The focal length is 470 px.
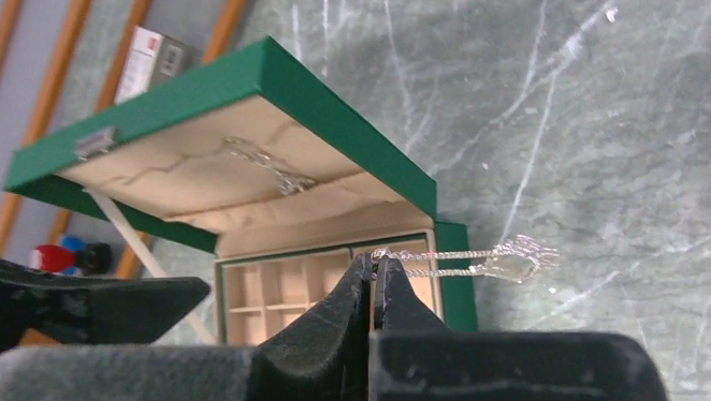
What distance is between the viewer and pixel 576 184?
12.80 inches

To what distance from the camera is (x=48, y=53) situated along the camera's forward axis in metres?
0.47

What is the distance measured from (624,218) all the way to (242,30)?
440mm

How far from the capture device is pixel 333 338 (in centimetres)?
8.1

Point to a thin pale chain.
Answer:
(473, 272)

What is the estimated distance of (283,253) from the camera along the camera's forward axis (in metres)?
0.40

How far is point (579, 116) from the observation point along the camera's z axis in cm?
32.8

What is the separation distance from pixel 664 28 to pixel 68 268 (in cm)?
66.5

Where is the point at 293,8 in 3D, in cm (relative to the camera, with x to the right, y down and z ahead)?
(-6.3, -20.2, 49.9)

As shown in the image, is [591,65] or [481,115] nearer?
[591,65]

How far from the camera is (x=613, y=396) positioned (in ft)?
0.10

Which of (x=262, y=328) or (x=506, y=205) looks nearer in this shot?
(x=506, y=205)

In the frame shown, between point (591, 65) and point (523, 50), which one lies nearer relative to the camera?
point (591, 65)

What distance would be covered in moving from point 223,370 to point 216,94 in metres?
0.20

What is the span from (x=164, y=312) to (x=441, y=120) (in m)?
0.25

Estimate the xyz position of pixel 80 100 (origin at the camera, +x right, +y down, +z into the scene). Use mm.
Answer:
(-370, -135, 665)

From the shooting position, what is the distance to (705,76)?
285 mm

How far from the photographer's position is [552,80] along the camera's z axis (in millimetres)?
341
